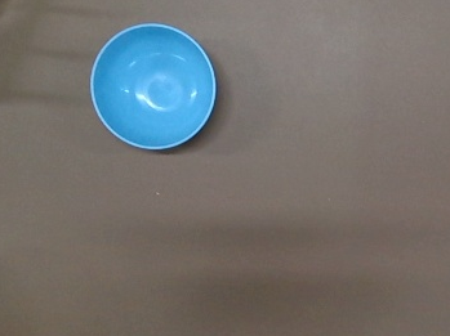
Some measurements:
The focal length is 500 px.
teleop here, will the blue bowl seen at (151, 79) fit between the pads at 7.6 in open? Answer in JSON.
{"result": true}
